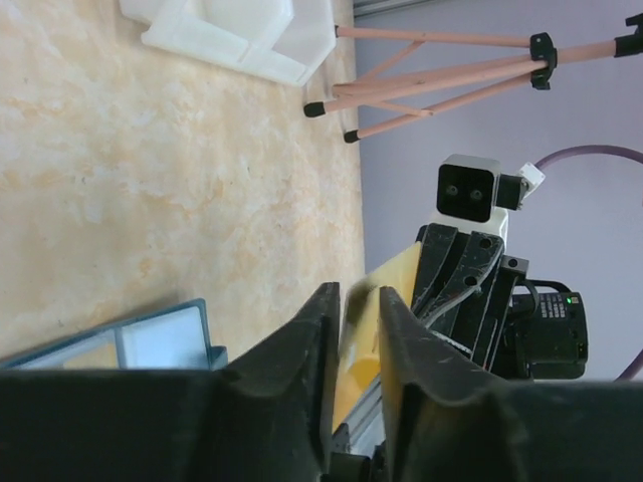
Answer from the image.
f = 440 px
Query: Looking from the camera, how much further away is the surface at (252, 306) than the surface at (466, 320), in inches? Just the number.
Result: 7.2
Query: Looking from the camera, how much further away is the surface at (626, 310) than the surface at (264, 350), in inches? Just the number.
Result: 23.0
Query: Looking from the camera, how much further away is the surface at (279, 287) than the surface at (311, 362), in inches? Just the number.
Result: 16.6
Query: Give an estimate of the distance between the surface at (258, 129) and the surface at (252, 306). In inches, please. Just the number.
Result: 7.5
